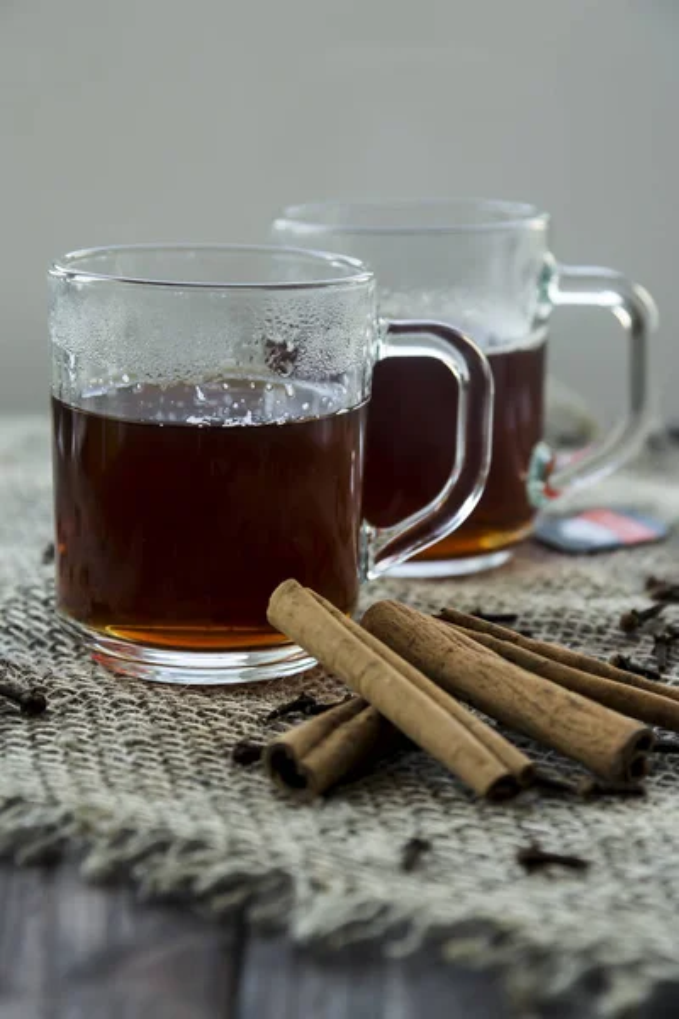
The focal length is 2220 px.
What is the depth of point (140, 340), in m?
0.484
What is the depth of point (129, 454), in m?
0.483
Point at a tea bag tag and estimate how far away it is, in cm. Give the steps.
Pixel: (600, 530)
Endpoints: (533, 534), (667, 527)
Size in the image = sqrt((667 - 533)^2 + (534 - 527)^2) = 134 px
True size ≈ 3.9 cm
Distance = focal length * true size / size in the image = 2220 * 3.9 / 134 = 64.6 cm
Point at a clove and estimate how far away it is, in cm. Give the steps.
Pixel: (303, 707)
Endpoints: (267, 715), (350, 695)
Size in the image = sqrt((350 - 267)^2 + (715 - 695)^2) = 85 px
True size ≈ 1.9 cm
Distance = focal length * true size / size in the image = 2220 * 1.9 / 85 = 49.6 cm
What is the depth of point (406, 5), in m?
0.873
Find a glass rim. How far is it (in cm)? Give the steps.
Pixel: (272, 250)
Endpoints: (51, 264), (374, 274)
Size in the image = sqrt((374 - 51)^2 + (274 - 264)^2) = 323 px
True size ≈ 7.3 cm
Distance = focal length * true size / size in the image = 2220 * 7.3 / 323 = 50.2 cm
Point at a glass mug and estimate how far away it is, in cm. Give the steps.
Pixel: (226, 449)
Endpoints: (131, 673), (311, 252)
Size in the image = sqrt((311 - 131)^2 + (673 - 252)^2) = 458 px
True size ≈ 10.1 cm
Distance = focal length * true size / size in the image = 2220 * 10.1 / 458 = 49.0 cm
